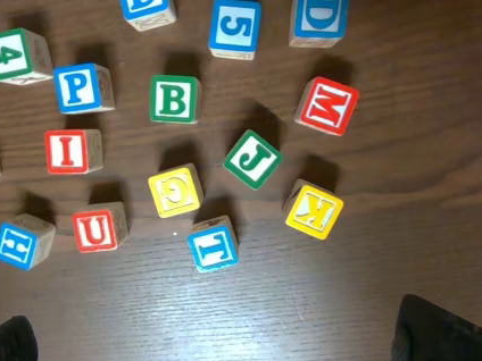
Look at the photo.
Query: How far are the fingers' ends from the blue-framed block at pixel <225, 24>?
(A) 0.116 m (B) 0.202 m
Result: (B)
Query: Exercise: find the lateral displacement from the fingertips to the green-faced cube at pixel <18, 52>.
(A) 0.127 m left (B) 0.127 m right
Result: (A)
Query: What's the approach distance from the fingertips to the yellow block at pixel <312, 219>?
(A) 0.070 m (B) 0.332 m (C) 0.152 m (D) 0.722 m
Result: (C)
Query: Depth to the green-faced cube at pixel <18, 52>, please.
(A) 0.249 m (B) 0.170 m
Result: (A)
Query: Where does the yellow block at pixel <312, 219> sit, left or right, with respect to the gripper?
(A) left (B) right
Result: (B)
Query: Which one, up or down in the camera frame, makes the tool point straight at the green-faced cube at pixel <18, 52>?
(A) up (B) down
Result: (A)
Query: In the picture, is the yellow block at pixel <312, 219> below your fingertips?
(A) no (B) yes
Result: (A)
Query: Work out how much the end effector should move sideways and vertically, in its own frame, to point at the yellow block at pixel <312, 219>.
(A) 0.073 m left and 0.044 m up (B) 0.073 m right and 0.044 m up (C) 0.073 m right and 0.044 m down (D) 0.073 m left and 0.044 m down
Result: (C)
